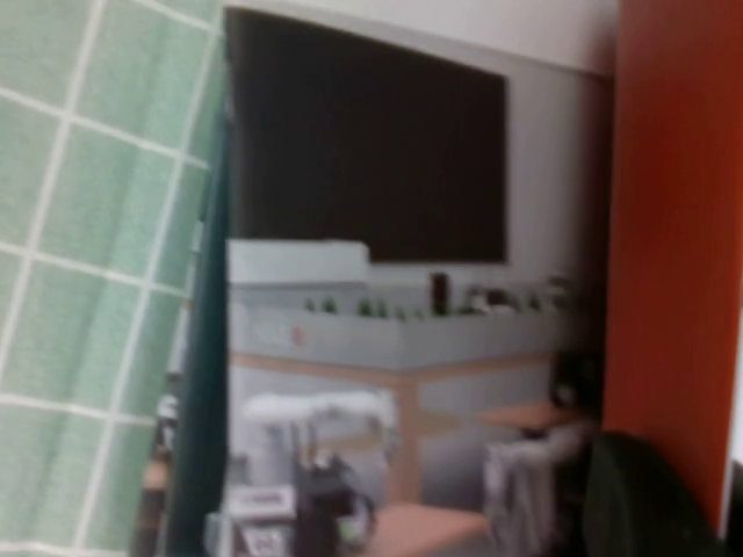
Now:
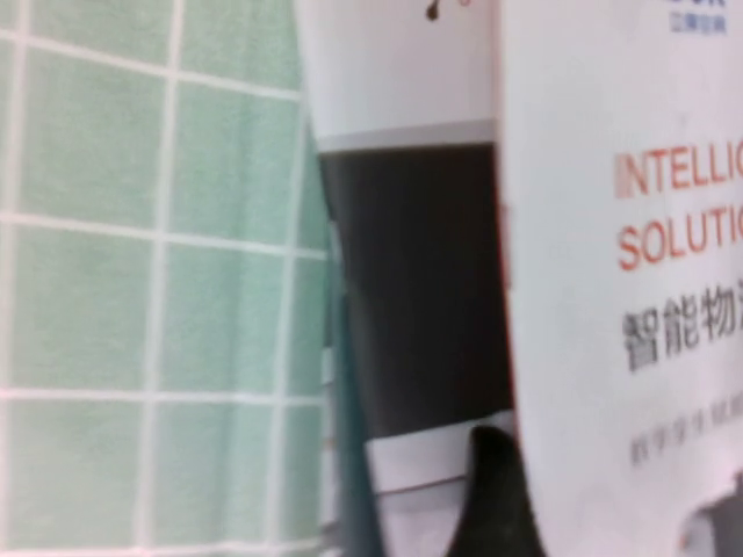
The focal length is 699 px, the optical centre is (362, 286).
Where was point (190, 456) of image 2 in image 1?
[61, 315]
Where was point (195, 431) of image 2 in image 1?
[69, 293]
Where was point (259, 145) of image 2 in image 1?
[170, 63]
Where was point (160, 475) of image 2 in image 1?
[30, 325]
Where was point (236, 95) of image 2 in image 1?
[157, 17]
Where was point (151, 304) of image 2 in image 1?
[50, 173]
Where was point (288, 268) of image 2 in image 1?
[177, 172]
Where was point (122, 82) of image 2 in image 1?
out of view
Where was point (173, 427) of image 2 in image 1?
[50, 286]
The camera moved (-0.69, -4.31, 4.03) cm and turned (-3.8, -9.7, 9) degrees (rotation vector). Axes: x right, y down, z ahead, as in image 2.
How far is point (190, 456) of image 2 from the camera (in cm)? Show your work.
Same point in image 1: (61, 315)
Lens distortion: small
With the camera's turn undone = (61, 315) rotated by (3.8, 9.7, -9) degrees = (197, 304)
Shift in y = 304 - 456 = -152 px
Pixels from centre = 304 - 286 = 18 px
Depth = (focal length × move down - pixels from centre × move ahead) / shift = (699 × (-4.31) - 18 × 4.03) / (-152) = (-3012.69 - 72.54) / (-152) = -3085.23 / (-152) = 20.3 cm
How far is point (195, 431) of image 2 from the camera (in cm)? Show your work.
Same point in image 1: (69, 293)
Lens distortion: small
With the camera's turn undone = (69, 293) rotated by (3.8, 9.7, -9) degrees = (201, 282)
Shift in y = 282 - 431 = -149 px
Pixels from centre = 282 - 286 = -4 px
Depth = (focal length × move down - pixels from centre × move ahead) / shift = (699 × (-4.31) - (-4) × 4.03) / (-149) = (-3012.69 - (-16.12)) / (-149) = -2996.57 / (-149) = 20.1 cm
